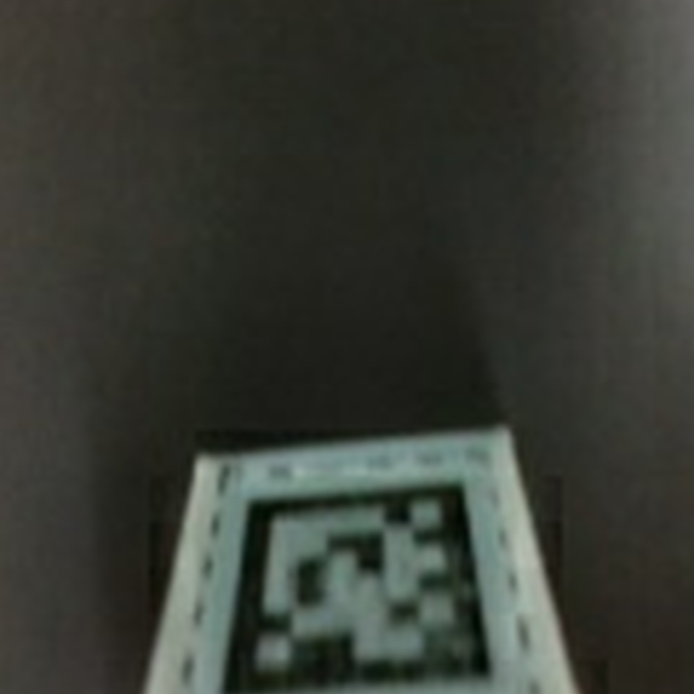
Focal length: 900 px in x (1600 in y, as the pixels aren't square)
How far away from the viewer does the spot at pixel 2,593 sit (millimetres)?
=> About 90 millimetres.
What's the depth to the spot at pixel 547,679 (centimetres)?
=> Roughly 6 centimetres.
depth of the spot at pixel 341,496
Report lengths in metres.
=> It's roughly 0.08 metres from the lens.
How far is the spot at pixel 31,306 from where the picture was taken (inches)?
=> Close to 3 inches.
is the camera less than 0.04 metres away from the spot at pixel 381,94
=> no
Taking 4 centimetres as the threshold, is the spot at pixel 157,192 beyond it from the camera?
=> yes
